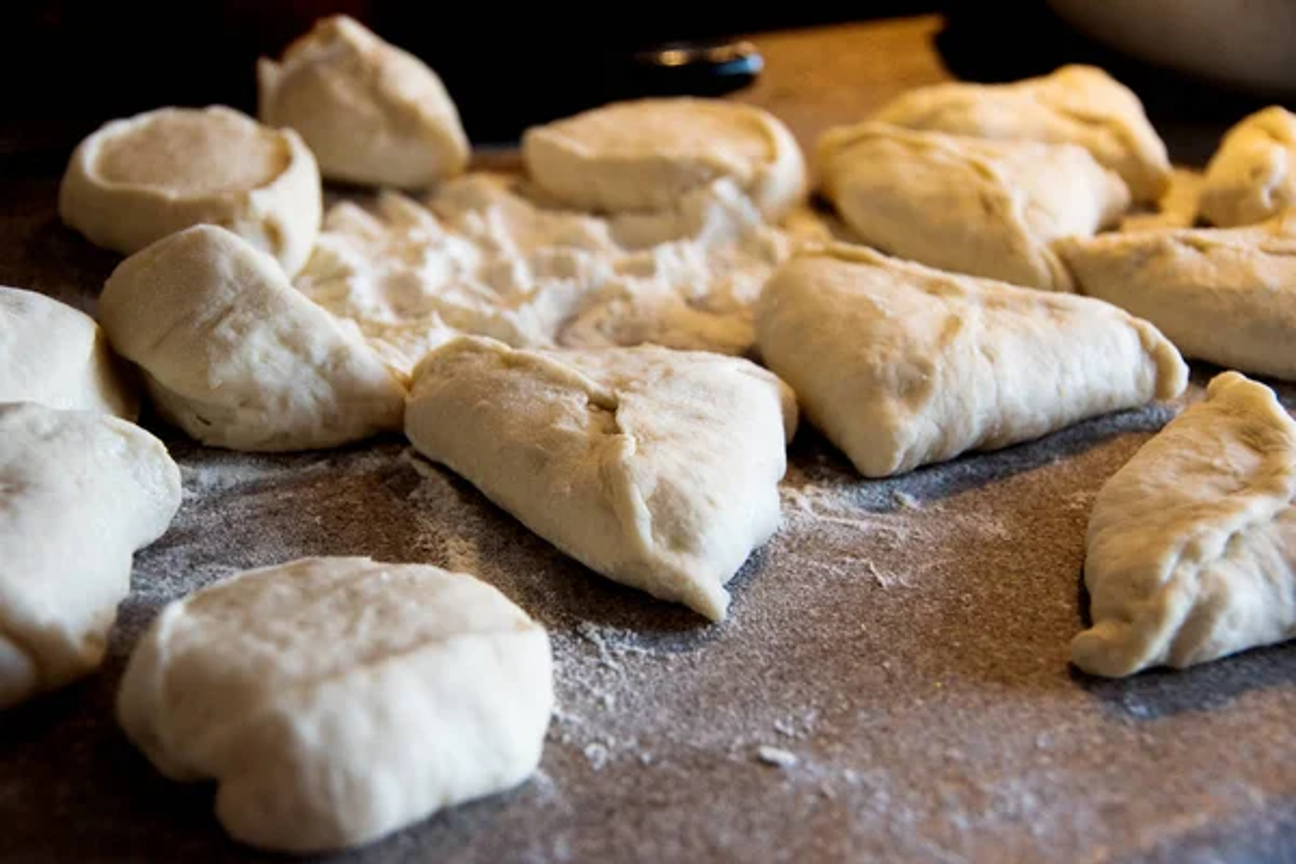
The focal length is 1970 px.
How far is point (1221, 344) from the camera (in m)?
0.54
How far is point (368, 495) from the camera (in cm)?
49.3
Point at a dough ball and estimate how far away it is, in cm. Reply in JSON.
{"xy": [338, 696], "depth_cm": 39.1}
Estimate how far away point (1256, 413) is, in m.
0.48
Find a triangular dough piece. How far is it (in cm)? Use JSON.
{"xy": [947, 357], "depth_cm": 50.2}
